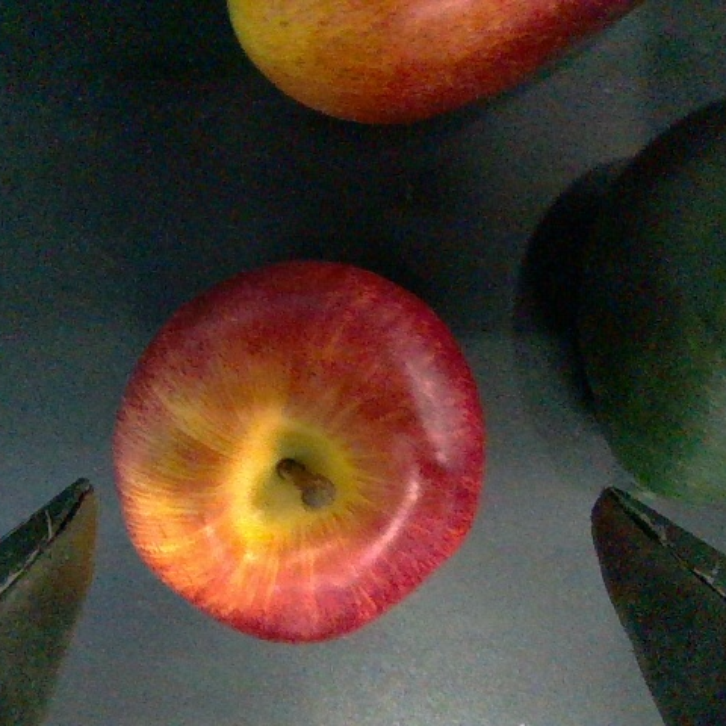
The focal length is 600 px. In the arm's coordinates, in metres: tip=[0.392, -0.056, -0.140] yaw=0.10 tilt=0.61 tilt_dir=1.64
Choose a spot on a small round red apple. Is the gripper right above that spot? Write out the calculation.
Small round red apple: pixel (298, 448)
Going straight down, the gripper lands at: (338, 500)
Gap right in the image ≈ -0.008 m
Gap up in the image ≈ 0.010 m
Image right, in the arm's axes = (cos(yaw), sin(yaw)) = (cos(0.10), sin(0.10)) = (0.995, 0.100)
Image up, in the arm's axes = (-sin(yaw), cos(yaw)) = (-0.100, 0.995)
Move = gap right * image right + gap up * image up = -0.008 * (0.995, 0.100) + 0.010 * (-0.100, 0.995) = (-0.009, 0.009) m
Goal = tip + move = (0.392, -0.056) + (-0.009, 0.009) = (0.383, -0.047) m
Length of the move = sqrt((-0.009)^2 + 0.009^2) = 0.013 m
Lined up (within 0.02 m)? 0.013 < 0.02, so yes
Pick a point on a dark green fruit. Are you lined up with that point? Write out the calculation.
Dark green fruit: pixel (688, 303)
Going straight down, the gripper lands at: (338, 500)
Gap right in the image ≈ 0.073 m
Gap up in the image ≈ 0.040 m
Image right, in the arm's axes = (cos(yaw), sin(yaw)) = (cos(0.10), sin(0.10)) = (0.995, 0.100)
Image up, in the arm's axes = (-sin(yaw), cos(yaw)) = (-0.100, 0.995)
Move = gap right * image right + gap up * image up = 0.073 * (0.995, 0.100) + 0.040 * (-0.100, 0.995) = (0.069, 0.047) m
Goal = tip + move = (0.392, -0.056) + (0.069, 0.047) = (0.461, -0.009) m
Length of the move = sqrt(0.069^2 + 0.047^2) = 0.083 m
Lined up (within 0.02 m)? 0.083 >= 0.02, so no
